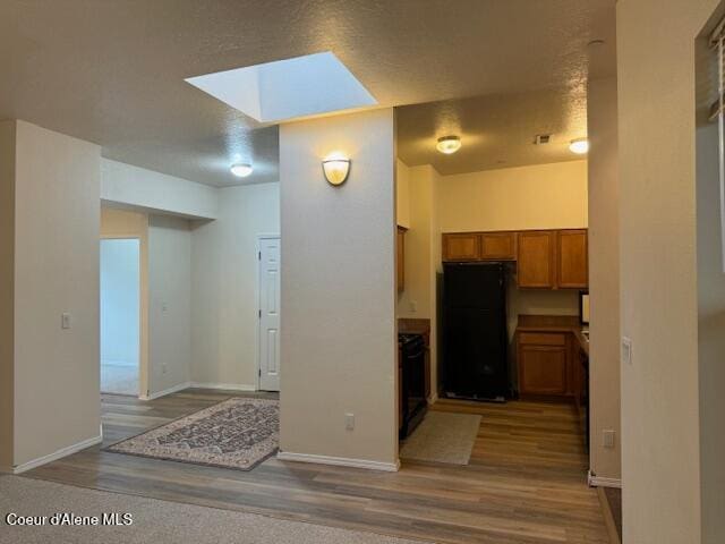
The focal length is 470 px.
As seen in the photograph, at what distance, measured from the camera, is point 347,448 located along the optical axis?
11.8ft

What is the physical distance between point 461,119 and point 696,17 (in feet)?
8.45

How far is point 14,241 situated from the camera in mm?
3553

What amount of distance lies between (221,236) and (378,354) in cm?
378

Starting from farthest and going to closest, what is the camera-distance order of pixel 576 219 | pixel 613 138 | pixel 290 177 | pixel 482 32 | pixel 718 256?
pixel 576 219 → pixel 290 177 → pixel 613 138 → pixel 482 32 → pixel 718 256

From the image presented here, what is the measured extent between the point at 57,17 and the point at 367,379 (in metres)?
2.83

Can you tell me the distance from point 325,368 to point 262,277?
2922 mm

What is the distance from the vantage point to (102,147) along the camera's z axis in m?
4.40

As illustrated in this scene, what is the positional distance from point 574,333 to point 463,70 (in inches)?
135

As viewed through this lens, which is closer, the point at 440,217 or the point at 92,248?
the point at 92,248

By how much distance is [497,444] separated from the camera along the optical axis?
4051mm

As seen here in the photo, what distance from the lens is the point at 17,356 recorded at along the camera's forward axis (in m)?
3.55

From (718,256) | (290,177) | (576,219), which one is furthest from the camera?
(576,219)

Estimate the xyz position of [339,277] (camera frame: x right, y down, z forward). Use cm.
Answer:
(-18, 4, 363)

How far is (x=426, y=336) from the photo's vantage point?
5.16 m

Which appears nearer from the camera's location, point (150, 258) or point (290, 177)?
point (290, 177)

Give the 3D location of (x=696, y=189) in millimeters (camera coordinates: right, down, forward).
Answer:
(900, -221, 1260)

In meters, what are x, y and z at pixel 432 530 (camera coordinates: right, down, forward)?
(0.40, 1.47, 2.66)

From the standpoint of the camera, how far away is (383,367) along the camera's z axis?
11.5ft

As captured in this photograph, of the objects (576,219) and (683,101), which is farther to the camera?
(576,219)

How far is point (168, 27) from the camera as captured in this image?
7.55 feet

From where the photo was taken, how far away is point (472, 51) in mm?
2590

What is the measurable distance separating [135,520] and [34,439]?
1.48m
